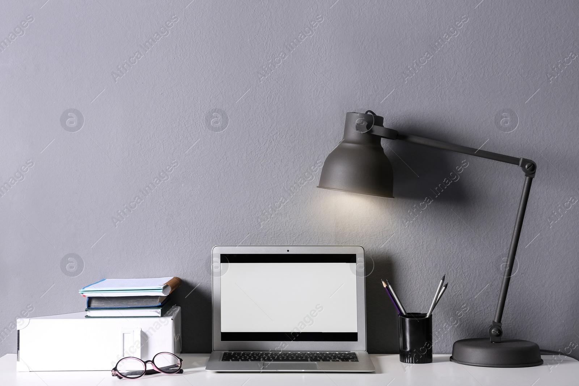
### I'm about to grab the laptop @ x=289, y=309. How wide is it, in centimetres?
33

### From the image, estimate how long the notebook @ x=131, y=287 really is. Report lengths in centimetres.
21

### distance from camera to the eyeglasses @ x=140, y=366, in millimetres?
1174

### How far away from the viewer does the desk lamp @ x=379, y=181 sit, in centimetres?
121

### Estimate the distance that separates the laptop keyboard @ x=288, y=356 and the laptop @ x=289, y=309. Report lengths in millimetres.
101

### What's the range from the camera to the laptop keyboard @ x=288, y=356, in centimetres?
121

